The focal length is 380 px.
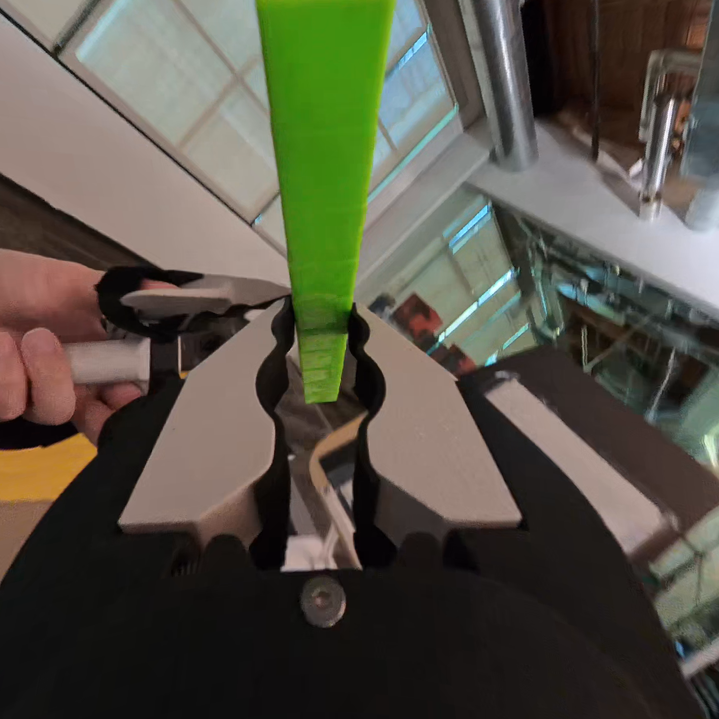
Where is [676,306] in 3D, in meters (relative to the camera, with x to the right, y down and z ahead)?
(2.454, -0.429, 3.211)

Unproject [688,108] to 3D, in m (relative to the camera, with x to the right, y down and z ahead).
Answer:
(1.620, -1.259, 1.976)

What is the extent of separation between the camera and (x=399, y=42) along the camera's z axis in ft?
9.080

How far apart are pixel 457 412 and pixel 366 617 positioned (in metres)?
0.047

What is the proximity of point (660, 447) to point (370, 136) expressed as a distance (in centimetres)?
61.7

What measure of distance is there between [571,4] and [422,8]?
3.272 feet

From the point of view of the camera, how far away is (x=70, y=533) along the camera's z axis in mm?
60

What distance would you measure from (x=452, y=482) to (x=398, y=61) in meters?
3.649

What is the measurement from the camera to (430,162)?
140.89 inches

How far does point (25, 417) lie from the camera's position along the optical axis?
0.181m

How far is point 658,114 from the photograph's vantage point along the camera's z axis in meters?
1.992

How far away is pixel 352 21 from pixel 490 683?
0.086 metres

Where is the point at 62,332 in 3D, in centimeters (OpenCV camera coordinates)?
(-16.7, -1.5, 20.0)

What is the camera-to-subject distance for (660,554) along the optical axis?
1.421ft

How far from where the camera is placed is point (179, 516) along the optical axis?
0.209ft

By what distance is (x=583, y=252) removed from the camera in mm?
3589

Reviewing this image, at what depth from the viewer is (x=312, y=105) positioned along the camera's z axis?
0.201ft

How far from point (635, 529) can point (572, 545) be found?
47.8 centimetres
